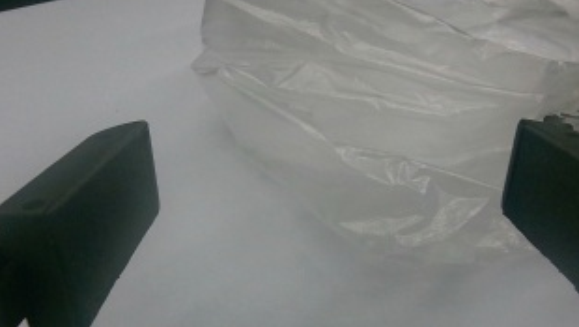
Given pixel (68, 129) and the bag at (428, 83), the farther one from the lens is pixel (68, 129).
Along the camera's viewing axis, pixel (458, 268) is 172 mm out.
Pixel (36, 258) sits 64 mm from the camera.
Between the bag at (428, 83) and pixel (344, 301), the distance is 93 mm.
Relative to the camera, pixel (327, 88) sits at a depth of 171 mm.
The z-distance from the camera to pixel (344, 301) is 162 mm.
